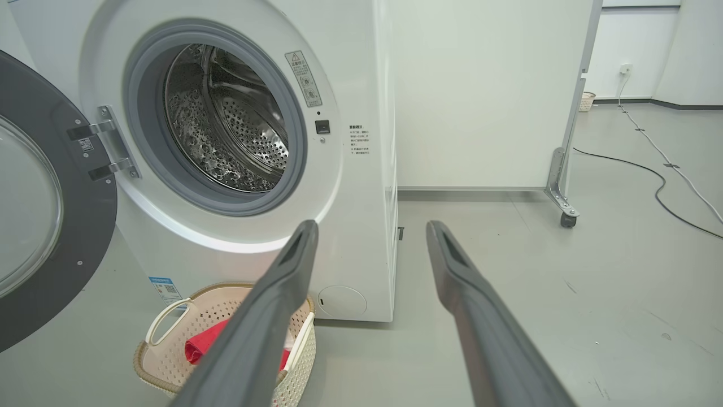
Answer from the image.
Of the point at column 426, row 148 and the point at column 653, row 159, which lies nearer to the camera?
point at column 426, row 148
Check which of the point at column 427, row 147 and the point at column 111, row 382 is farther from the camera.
point at column 427, row 147
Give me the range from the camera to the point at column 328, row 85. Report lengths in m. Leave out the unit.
0.390
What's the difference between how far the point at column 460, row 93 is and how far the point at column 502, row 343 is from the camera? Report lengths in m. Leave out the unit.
0.832
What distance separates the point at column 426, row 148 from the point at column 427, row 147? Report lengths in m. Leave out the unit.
0.006
